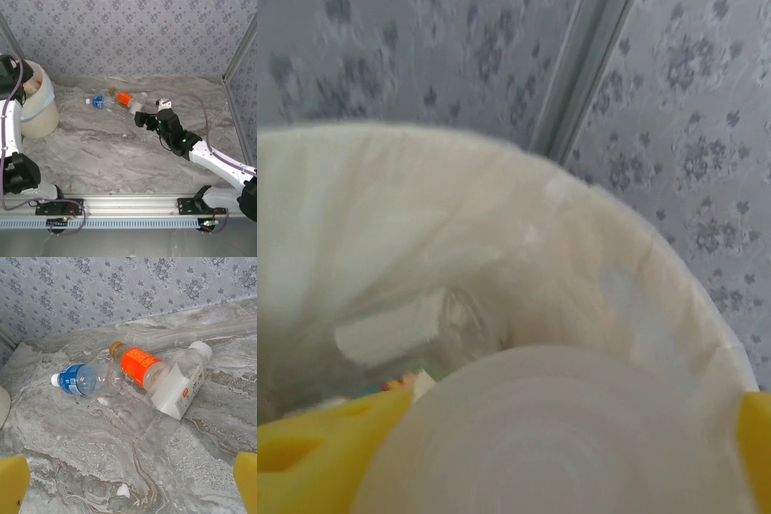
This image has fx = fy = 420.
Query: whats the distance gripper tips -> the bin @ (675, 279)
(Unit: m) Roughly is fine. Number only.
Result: 0.12
